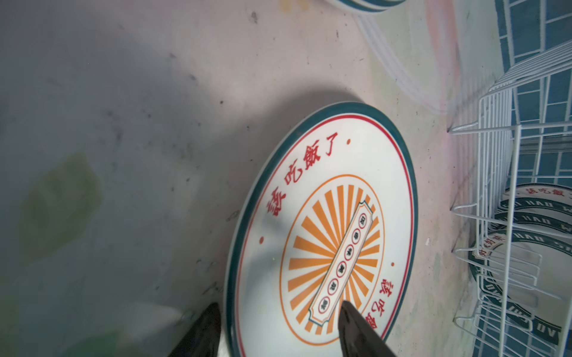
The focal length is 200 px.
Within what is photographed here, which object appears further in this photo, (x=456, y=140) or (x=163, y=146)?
(x=456, y=140)

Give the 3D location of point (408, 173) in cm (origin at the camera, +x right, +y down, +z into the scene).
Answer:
(11.5, -1.8, 17.6)

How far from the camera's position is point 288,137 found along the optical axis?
0.093 metres

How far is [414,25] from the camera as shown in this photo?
0.601 ft

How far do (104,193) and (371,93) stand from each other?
175 millimetres

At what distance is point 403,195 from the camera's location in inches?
7.12

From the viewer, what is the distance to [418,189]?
0.735 feet

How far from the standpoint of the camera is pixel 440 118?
0.240 m

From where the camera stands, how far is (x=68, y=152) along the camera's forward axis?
0.063m

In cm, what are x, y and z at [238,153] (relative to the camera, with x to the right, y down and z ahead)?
(-1.9, -1.8, 9.6)

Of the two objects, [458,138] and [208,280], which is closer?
[208,280]

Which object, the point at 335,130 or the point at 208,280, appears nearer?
the point at 208,280

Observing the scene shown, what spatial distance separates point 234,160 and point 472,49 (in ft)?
1.276

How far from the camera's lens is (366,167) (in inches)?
5.68

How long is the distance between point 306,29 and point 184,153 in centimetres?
9.4

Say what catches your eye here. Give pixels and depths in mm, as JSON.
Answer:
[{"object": "sunburst plate", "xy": [309, 161], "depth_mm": 109}]

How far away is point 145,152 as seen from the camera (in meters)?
0.075

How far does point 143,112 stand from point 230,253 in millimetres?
63
